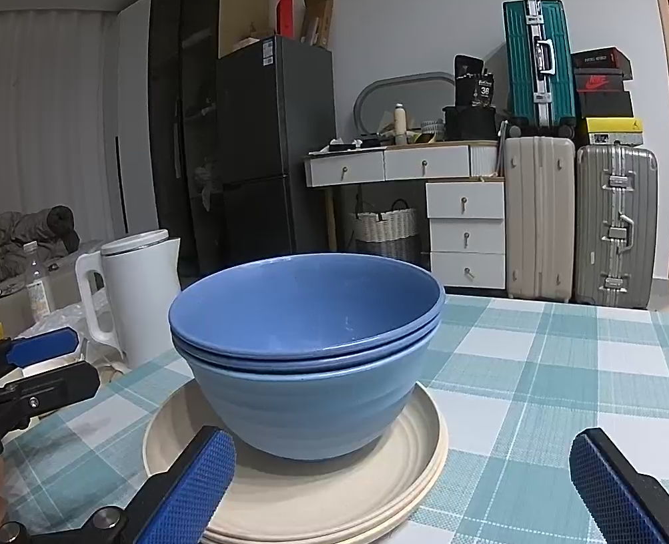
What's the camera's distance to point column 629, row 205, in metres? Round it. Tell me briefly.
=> The z-distance from the camera to point column 629, row 205 is 1.41 metres.
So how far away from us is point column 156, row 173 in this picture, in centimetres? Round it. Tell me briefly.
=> The distance from the camera to point column 156, row 173 is 311 centimetres.
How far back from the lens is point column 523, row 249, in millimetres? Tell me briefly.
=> From where the picture was taken, point column 523, row 249 is about 1748 millimetres away.
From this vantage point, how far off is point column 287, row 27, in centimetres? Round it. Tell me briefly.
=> Point column 287, row 27 appears at a camera distance of 249 centimetres.
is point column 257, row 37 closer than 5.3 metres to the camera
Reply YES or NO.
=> YES.
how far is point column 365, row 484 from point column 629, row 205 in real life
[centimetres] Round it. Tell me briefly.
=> The Euclidean distance from point column 629, row 205 to point column 365, row 484 measures 176 centimetres.
